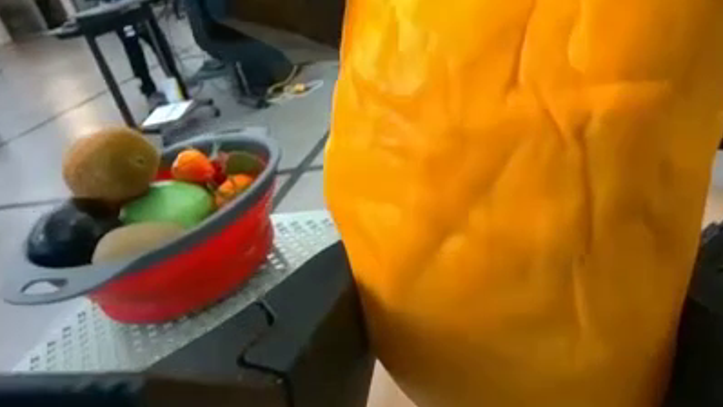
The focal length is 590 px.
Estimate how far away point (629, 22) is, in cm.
6.5
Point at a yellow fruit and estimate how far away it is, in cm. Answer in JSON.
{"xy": [534, 88], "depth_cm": 6.8}
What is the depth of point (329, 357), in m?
0.071
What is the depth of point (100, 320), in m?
0.456
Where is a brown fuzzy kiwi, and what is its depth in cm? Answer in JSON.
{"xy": [109, 157], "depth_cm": 42.8}
